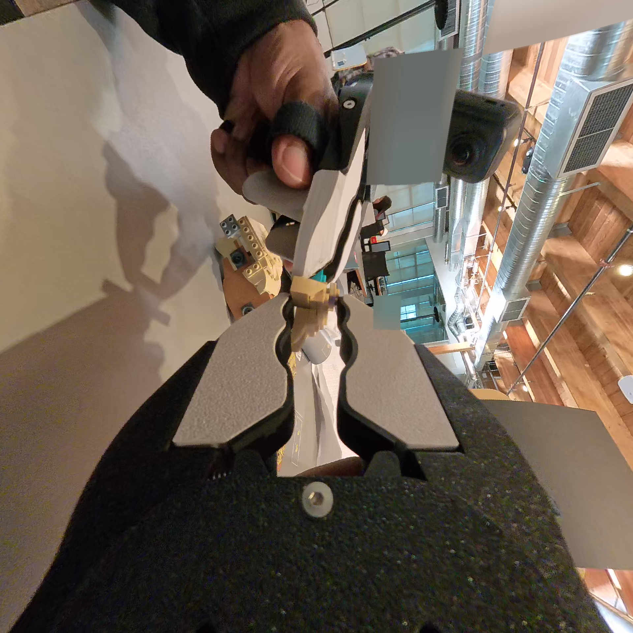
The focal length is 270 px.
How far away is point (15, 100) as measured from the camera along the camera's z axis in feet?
0.412

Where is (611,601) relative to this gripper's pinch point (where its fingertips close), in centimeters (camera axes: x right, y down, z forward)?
(367.5, 356.1, 316.9)

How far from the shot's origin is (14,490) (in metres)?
0.102

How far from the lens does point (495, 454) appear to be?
0.062 metres

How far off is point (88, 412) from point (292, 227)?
15.5 cm

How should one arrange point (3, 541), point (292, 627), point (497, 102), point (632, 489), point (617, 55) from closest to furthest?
1. point (292, 627)
2. point (3, 541)
3. point (497, 102)
4. point (632, 489)
5. point (617, 55)

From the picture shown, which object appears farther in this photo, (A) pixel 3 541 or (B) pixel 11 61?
(B) pixel 11 61

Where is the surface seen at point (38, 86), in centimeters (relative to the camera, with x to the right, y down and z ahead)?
(-14.2, -11.8, 13.6)

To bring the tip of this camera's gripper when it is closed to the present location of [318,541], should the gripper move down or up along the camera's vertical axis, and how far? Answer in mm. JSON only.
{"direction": "down", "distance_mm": 47}

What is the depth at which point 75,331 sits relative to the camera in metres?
0.131

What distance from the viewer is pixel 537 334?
167.00 inches

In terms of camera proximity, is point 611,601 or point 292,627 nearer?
point 292,627

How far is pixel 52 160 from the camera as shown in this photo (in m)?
0.136

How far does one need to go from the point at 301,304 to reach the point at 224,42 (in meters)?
0.165

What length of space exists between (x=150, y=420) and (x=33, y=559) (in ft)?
0.338

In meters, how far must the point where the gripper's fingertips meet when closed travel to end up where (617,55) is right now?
3.195

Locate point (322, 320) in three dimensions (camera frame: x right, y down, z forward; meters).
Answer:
(0.003, 0.002, 0.137)

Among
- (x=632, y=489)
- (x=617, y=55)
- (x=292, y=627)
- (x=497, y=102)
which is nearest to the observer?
(x=292, y=627)

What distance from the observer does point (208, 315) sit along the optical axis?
22.6 centimetres

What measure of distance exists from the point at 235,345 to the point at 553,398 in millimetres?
6113

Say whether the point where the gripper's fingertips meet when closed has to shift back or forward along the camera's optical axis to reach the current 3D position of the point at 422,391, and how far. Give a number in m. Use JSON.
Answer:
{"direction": "back", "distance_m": 0.067}

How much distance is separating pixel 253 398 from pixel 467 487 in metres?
0.054

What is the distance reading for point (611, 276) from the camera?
123.99 inches

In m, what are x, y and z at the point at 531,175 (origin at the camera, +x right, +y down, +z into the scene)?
(2.240, -1.464, 2.766)

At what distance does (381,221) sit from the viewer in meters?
4.864

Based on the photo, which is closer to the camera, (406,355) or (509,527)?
(509,527)

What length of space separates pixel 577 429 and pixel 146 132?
916mm
